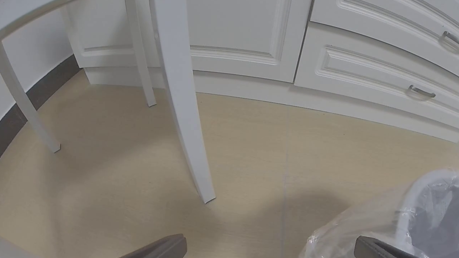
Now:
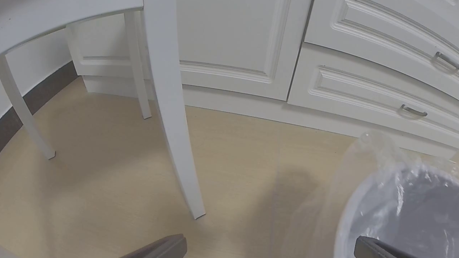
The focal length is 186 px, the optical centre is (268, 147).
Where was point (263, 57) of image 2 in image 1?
[268, 38]
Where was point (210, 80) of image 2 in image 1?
[215, 64]
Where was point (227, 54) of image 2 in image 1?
[231, 36]
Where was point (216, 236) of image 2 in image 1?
[226, 220]
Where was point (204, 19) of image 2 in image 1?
[207, 2]
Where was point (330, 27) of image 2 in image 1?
[336, 5]
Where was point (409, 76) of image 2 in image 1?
[417, 56]
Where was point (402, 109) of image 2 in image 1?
[410, 90]
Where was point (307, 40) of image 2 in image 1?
[314, 19]
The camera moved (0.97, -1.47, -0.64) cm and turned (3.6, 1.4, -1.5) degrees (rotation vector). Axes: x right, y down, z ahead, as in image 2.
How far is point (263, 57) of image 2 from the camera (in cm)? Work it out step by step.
Same point in image 1: (268, 38)
Lens distortion: too large to triangulate
Depth by eye: about 44.3 cm
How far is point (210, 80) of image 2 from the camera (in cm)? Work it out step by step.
Same point in image 1: (215, 64)
Lens distortion: too large to triangulate
Depth by eye: about 50.0 cm
